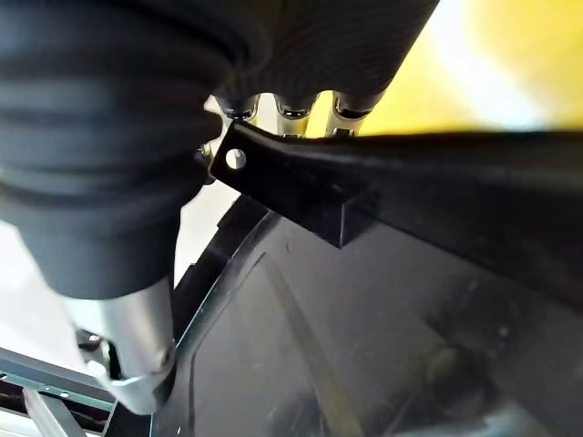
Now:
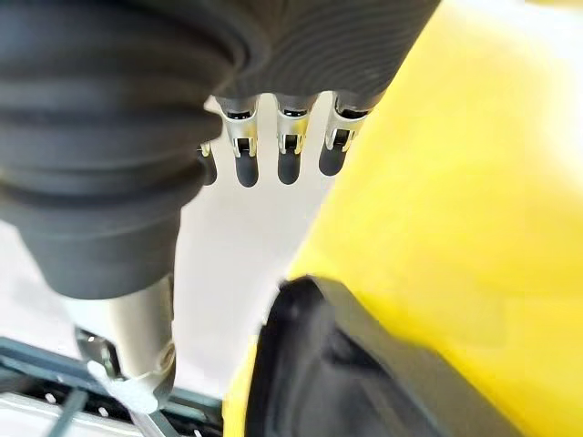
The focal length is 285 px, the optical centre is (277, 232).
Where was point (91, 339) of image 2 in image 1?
on the gripper
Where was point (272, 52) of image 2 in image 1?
on the gripper
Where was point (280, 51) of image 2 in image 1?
on the gripper
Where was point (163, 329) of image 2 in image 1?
on the gripper
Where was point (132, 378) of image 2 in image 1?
on the gripper
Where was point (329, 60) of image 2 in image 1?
on the gripper
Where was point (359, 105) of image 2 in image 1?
on the gripper
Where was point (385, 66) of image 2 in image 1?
on the gripper
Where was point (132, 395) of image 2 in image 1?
on the gripper
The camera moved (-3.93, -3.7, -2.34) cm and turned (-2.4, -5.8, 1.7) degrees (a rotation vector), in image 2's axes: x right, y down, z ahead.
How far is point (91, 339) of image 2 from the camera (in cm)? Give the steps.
Same point in image 1: it moves with the camera, so can't triangulate
Depth by eye ≈ 7.3 cm
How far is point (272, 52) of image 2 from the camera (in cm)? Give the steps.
Same point in image 1: it moves with the camera, so can't triangulate
Depth by eye ≈ 6.5 cm
